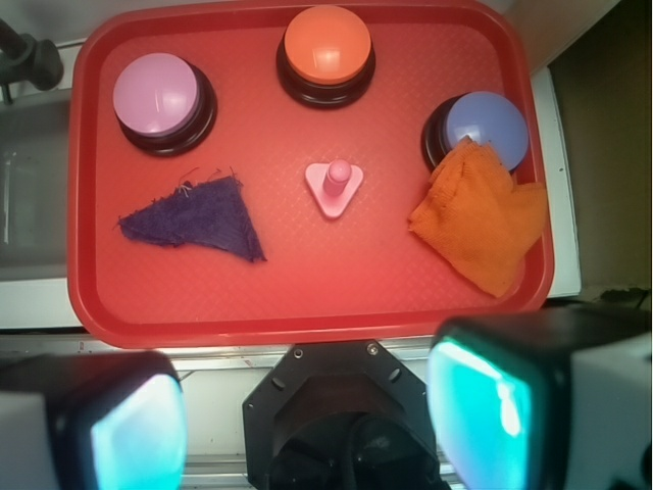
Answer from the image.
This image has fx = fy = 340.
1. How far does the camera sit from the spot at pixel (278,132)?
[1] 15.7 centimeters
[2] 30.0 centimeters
[2]
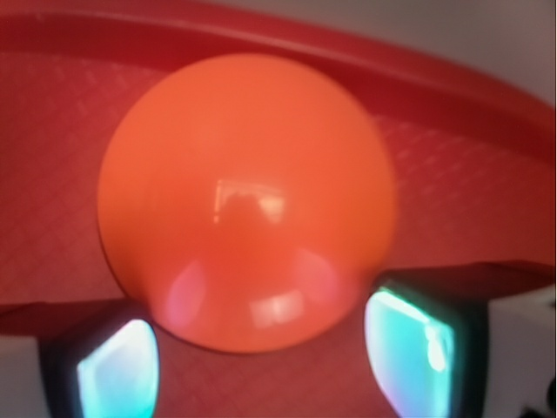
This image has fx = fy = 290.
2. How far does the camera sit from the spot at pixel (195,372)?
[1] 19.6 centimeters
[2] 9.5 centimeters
[2]
